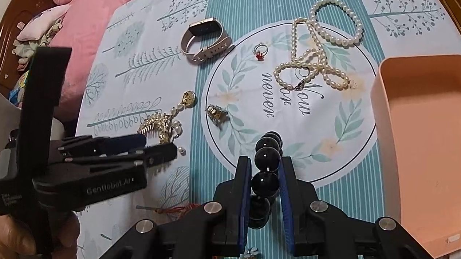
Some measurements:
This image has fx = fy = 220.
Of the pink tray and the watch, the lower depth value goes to the pink tray.
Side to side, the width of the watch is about 67 millimeters.
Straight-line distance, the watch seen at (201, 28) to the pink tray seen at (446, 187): 356 millimeters.
